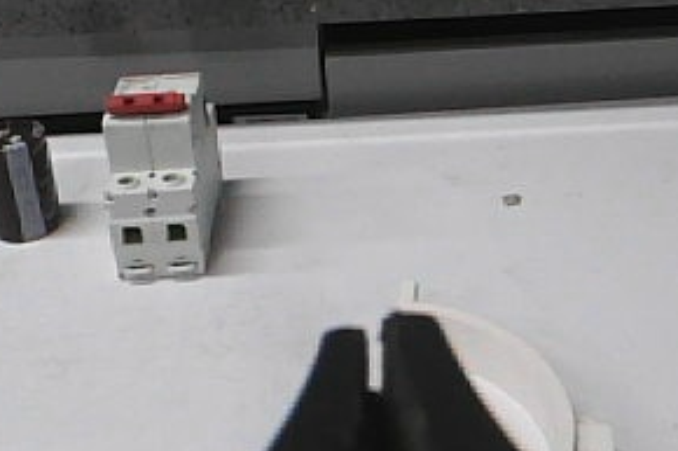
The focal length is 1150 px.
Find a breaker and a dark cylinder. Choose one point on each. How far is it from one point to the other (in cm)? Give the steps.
Breaker: at (160, 122), depth ≈ 44.8 cm
Dark cylinder: at (10, 148), depth ≈ 47.2 cm
Offset in the image plane ≈ 6.6 cm
Depth offset = 47.2 - 44.8 = 2.4 cm
Total distance = √(offset in the image plane² + depth offset²) = √(6.6² + 2.4²) = 7.0 cm
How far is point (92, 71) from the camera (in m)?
0.568
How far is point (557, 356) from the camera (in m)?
0.406
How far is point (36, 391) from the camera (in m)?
0.405
